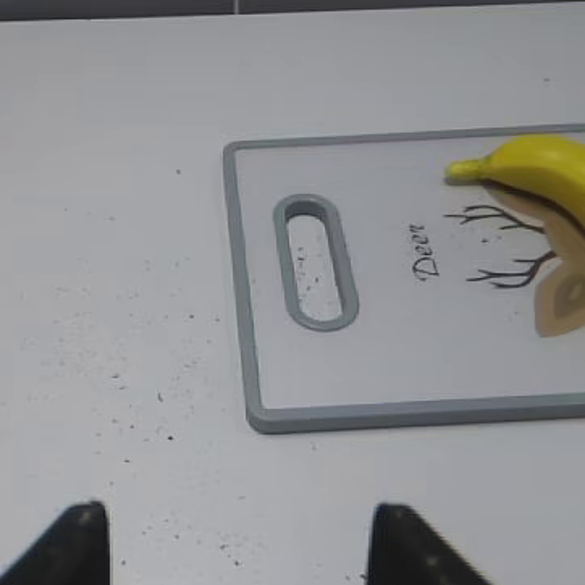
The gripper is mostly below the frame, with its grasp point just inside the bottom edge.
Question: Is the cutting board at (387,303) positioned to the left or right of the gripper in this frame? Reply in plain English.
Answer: Pretty sure it's right.

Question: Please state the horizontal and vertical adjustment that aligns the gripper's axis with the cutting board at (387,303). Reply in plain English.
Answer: You'd move 83mm right and 52mm down.

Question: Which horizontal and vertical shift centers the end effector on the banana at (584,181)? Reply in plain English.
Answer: Slide 193mm right and 7mm up.

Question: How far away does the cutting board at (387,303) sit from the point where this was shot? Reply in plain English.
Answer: Looks like 428mm.

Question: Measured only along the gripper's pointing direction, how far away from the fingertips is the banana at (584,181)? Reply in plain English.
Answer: Approx. 345mm.

